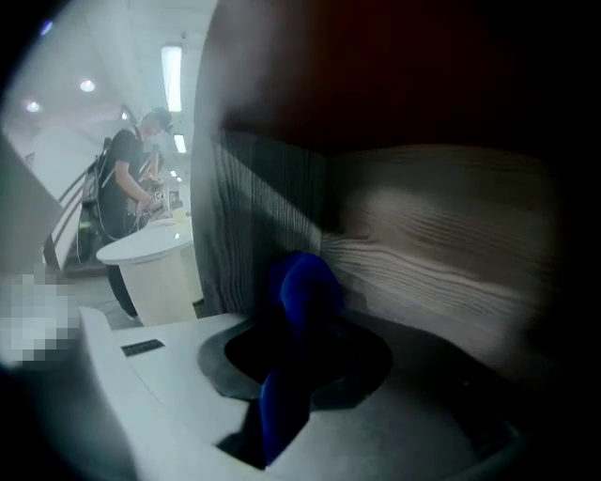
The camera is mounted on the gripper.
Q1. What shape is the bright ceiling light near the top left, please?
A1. A long rectangle

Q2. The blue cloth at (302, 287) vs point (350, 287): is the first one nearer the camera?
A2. yes

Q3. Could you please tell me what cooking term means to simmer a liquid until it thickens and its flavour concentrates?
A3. Reducing, or reduction

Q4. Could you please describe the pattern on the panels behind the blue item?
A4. The panels have a streaky wood-grain pattern.

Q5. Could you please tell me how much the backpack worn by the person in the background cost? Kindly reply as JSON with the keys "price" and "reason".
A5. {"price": null, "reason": "The photo doesn't show what the backpack cost, so I can't tell."}

